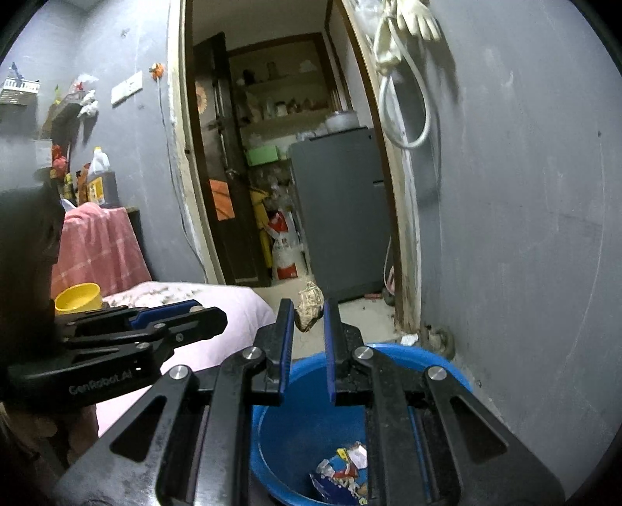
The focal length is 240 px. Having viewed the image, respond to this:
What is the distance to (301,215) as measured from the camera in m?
1.136

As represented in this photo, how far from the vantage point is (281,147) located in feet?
6.192

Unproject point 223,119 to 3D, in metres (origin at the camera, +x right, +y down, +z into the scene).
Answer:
(-0.565, -0.867, 1.385)

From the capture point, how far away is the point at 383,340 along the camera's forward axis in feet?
2.938

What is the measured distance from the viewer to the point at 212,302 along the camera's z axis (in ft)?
1.146

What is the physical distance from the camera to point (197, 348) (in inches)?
9.42

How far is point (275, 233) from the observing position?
1657mm

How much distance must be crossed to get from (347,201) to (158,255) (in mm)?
842

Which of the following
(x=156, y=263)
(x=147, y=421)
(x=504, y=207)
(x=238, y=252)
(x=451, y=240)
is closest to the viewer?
(x=147, y=421)

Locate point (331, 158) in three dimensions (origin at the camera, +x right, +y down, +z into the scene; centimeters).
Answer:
(11.1, -40.6, 103.7)

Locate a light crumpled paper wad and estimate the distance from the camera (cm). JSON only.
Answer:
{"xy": [310, 306], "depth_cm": 12.6}

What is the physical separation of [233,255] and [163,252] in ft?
2.780

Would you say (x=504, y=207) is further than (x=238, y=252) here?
No

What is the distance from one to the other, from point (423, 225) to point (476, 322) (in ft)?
1.209

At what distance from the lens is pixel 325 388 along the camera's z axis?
0.331 metres

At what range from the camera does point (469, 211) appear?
546mm

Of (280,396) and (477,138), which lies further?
(477,138)

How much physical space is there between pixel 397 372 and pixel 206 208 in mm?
835
